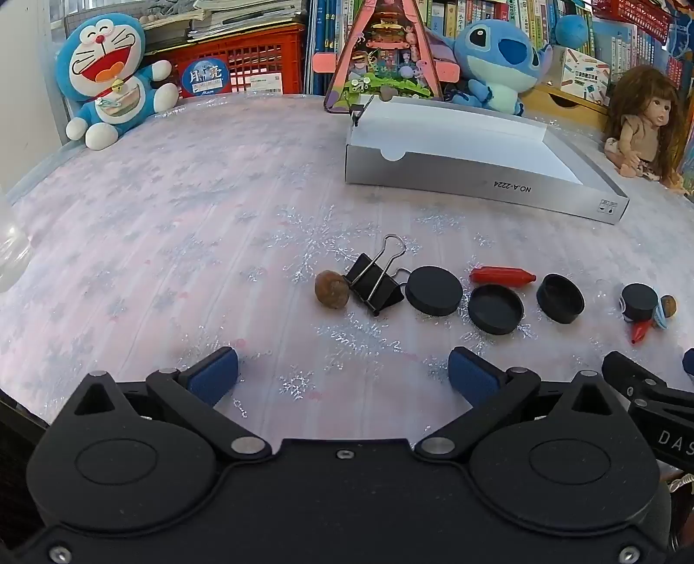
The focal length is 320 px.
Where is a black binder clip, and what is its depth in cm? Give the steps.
Pixel: (367, 280)
Edge pixels: (373, 259), (403, 299)
Span in the image = √((403 - 373)² + (299 - 259)²) = 50 px
Physical span ≈ 2.9 cm
Depth = focal length × physical span / span in the image = 320 × 2.9 / 50 = 18.6 cm
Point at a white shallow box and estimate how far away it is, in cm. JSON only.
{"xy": [410, 143], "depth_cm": 34.7}
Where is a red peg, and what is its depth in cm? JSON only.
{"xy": [485, 275], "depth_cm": 18.6}
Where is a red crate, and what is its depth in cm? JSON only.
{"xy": [266, 51], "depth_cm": 46.1}
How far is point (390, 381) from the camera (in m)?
0.146
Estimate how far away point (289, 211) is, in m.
0.241
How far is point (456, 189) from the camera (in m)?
0.262
